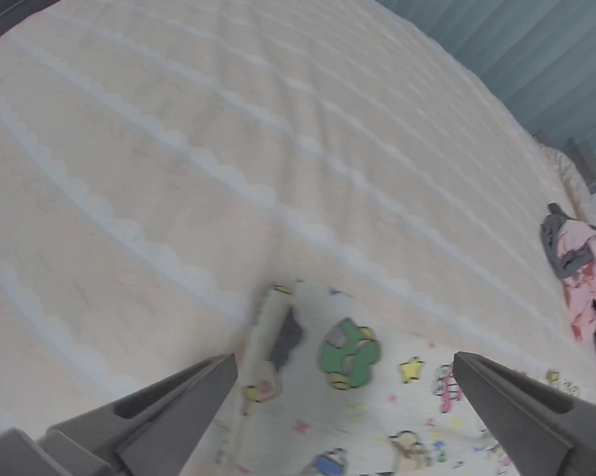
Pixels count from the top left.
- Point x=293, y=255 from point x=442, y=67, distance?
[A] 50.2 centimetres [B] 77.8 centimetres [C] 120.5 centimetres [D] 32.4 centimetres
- B
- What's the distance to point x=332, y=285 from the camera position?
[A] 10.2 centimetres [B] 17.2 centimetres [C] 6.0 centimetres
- B
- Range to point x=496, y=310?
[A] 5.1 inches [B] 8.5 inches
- B
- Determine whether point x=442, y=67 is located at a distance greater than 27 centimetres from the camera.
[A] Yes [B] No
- A
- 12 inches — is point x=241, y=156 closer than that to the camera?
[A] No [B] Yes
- B
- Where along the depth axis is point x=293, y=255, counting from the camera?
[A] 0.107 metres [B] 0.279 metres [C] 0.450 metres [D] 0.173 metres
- D
